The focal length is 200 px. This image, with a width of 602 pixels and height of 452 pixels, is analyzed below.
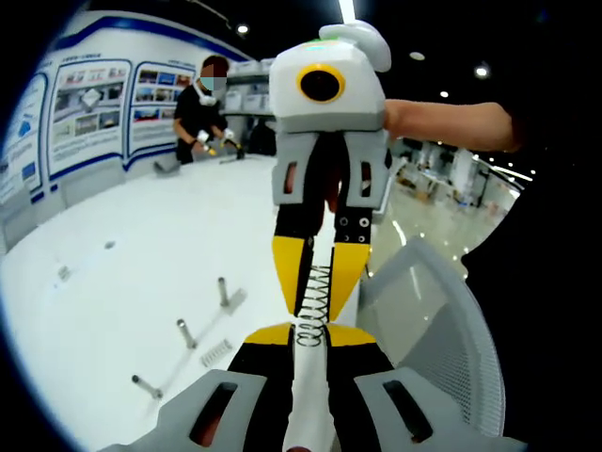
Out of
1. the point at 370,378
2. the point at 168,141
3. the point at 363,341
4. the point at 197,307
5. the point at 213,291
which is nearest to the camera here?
the point at 370,378

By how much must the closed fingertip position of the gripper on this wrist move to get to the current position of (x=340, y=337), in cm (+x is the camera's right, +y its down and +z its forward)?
(1.4, -0.6, -2.9)

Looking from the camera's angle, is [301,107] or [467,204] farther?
[467,204]

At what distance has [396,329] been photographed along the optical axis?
0.888 feet

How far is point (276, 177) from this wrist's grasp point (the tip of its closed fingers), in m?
0.10

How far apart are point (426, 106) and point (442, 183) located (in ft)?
19.57

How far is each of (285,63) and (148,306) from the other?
1.227 feet

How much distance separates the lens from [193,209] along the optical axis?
585mm

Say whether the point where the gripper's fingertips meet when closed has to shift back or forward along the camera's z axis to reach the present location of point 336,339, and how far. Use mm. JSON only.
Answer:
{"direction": "back", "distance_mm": 30}

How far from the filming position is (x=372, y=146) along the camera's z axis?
0.12 m

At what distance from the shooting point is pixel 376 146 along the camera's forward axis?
122 millimetres

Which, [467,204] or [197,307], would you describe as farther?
[467,204]

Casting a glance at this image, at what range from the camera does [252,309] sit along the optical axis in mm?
305

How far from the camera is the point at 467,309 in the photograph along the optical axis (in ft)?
0.56

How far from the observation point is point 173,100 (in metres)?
1.69

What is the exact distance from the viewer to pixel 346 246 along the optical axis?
10.9cm

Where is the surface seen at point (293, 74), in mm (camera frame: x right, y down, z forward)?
(-6, -88, 87)

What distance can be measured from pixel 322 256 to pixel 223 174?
32.38 inches

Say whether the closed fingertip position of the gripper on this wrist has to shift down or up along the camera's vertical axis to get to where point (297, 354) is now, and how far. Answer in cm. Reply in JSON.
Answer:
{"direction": "down", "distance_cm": 11.7}

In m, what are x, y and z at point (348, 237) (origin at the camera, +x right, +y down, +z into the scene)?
(0.025, 0.004, 0.111)

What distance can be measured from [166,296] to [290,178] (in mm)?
313

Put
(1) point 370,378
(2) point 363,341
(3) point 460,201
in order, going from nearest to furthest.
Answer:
(1) point 370,378 → (2) point 363,341 → (3) point 460,201

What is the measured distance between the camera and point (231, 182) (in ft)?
2.98

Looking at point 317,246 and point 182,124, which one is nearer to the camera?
point 317,246

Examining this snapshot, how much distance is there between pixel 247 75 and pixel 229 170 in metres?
1.84

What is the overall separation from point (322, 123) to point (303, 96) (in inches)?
1.05

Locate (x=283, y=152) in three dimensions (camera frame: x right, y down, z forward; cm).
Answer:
(-1.5, -5.7, 13.8)
